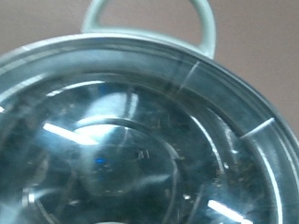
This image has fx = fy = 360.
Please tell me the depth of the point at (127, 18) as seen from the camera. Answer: 31 cm
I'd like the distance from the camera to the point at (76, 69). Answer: 20 cm
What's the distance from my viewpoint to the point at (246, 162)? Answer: 22 cm
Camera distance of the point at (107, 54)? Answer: 19 cm
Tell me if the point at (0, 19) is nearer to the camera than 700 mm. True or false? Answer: true
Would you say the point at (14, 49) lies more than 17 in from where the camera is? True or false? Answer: false
